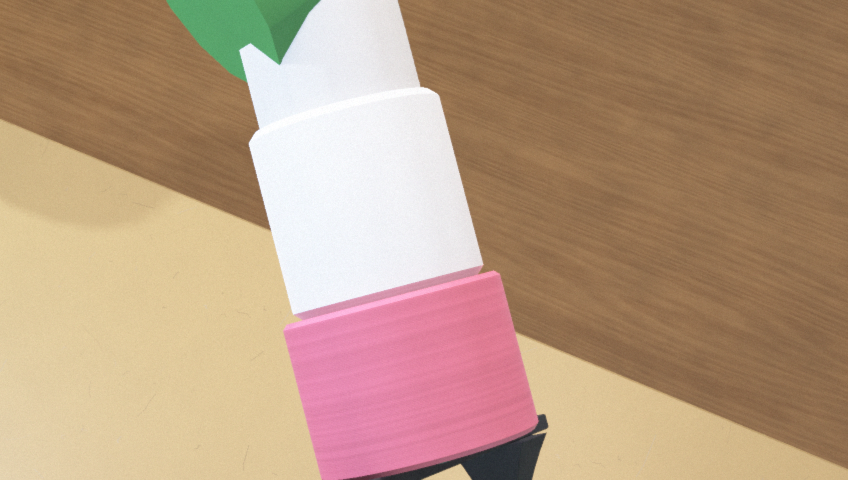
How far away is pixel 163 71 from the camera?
1829 mm

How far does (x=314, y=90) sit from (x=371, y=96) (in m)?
0.02

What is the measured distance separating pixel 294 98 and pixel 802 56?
1.39 m

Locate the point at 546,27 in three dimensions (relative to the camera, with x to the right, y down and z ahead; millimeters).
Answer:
(142, -246, 1874)

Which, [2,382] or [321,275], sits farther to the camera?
[2,382]

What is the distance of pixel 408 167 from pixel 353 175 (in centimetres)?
2.0

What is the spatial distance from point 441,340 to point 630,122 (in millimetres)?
1284

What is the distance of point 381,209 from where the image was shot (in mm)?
567

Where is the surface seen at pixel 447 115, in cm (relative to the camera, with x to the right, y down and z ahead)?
(2.6, -13.9, 181.3)

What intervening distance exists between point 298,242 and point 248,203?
1.18 m

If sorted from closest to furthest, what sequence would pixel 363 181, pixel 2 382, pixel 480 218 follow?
1. pixel 363 181
2. pixel 2 382
3. pixel 480 218

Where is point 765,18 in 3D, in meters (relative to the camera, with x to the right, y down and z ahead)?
(0.398, -0.258, 1.889)

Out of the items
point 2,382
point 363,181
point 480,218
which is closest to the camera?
point 363,181

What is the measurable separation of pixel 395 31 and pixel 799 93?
4.358 ft

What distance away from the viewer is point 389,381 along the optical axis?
0.56 m

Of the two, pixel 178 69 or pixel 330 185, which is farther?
pixel 178 69

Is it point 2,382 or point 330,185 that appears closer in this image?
point 330,185

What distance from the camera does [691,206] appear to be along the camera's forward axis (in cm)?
176.7

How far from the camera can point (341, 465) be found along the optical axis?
57.3 cm

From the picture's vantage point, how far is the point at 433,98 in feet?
1.94

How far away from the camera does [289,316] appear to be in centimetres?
101.2

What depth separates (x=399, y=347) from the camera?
56.0cm

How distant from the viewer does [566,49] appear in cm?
186.0
